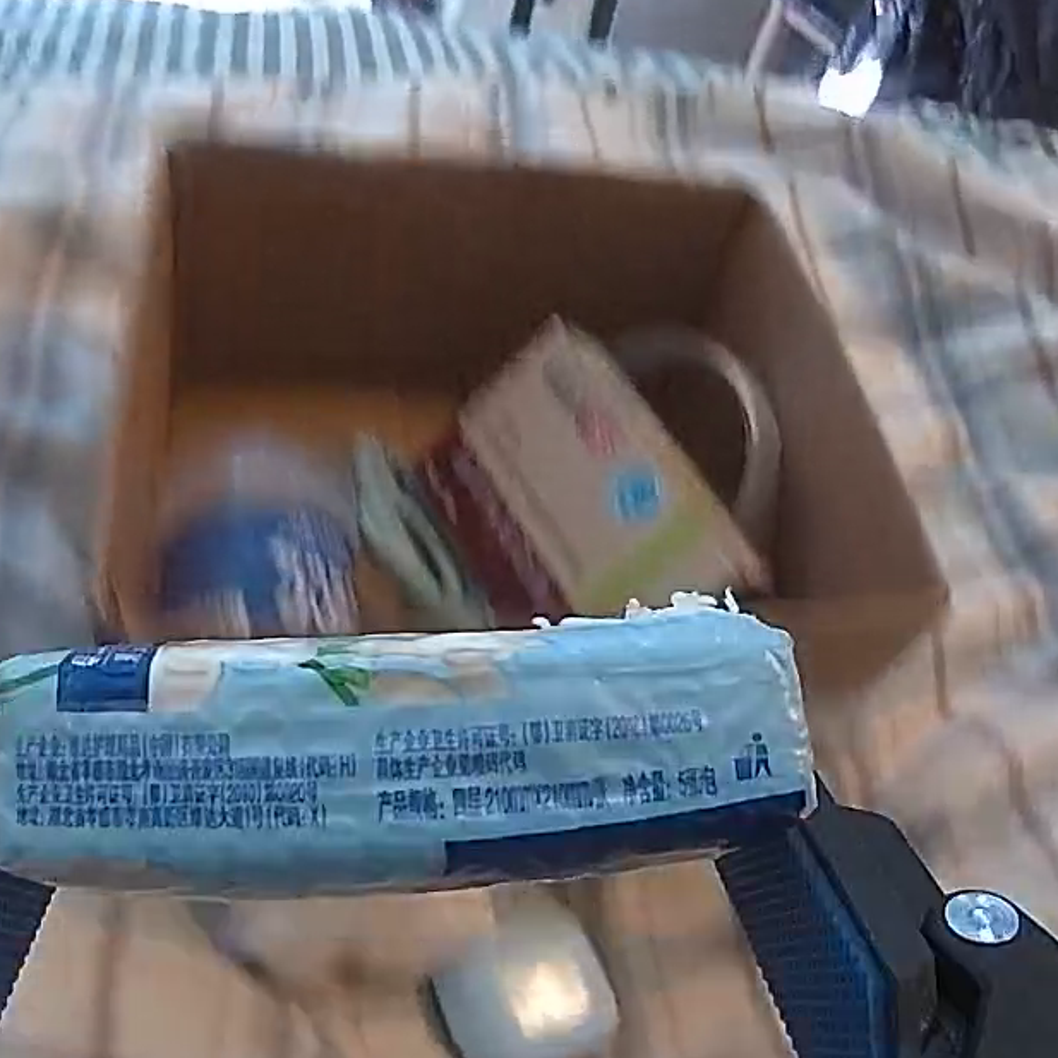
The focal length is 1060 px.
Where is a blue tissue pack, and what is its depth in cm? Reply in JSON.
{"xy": [395, 750], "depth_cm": 8.4}
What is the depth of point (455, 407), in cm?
41.5
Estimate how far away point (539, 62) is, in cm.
62.9
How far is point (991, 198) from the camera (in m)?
0.465
